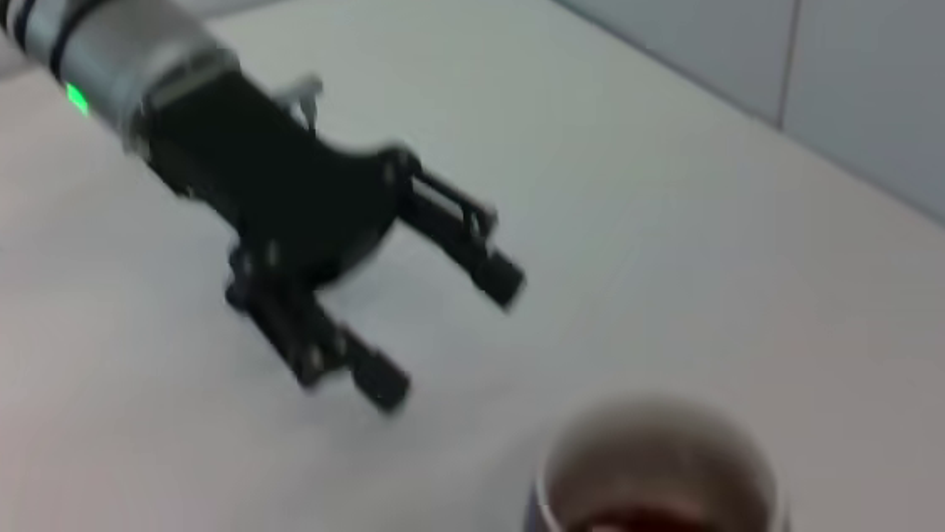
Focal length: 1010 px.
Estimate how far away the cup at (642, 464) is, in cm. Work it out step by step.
Real size ~ 7.5 cm
Opposite edges: (541, 464), (769, 464)
Apparent size = 769 - 541 = 228 px
Distance = focal length * real size / apparent size = 1010 * 7.5 / 228 = 33.2 cm
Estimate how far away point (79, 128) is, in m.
0.701
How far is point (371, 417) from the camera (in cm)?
46.3
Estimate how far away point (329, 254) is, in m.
0.342
